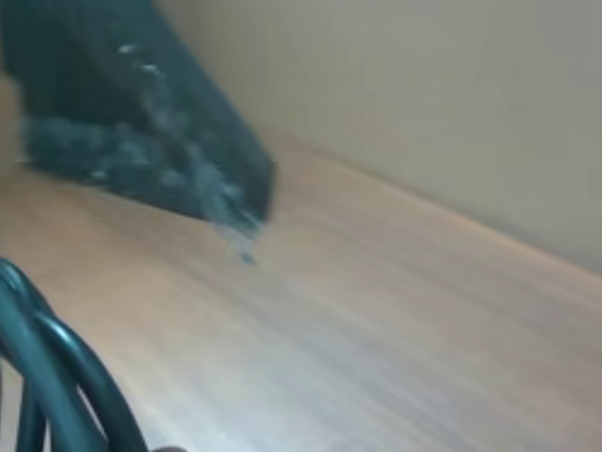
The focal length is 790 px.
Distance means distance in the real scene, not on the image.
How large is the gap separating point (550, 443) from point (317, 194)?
0.391m

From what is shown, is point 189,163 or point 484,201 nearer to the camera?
point 189,163

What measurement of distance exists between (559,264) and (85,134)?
638mm

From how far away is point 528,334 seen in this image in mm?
659

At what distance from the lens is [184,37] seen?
1059 millimetres

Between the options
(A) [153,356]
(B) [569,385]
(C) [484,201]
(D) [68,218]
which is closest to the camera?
(B) [569,385]

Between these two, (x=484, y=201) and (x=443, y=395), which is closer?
(x=443, y=395)

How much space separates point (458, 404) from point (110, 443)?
54.0 centimetres

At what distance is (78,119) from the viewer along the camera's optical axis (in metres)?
0.157

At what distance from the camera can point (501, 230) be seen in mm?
793

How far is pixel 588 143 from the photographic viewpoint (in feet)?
2.250

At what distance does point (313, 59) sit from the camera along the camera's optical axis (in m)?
0.908

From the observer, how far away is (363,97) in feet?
2.845

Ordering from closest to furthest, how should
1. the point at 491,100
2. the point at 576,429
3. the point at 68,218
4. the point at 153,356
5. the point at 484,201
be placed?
the point at 576,429, the point at 153,356, the point at 491,100, the point at 484,201, the point at 68,218

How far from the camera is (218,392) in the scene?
0.621 metres

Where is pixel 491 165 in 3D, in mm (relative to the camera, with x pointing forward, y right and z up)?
(772, 170, 56)

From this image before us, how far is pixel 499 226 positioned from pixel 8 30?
688 millimetres

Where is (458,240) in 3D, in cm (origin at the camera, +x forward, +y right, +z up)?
(78.3, 14.2, -1.3)

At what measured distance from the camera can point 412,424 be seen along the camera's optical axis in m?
0.583

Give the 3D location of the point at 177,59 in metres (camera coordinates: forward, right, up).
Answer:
(0.132, -0.021, 0.029)

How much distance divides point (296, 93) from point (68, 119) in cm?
81.1

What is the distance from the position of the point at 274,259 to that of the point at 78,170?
0.618 metres

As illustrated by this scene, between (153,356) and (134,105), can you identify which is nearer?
(134,105)
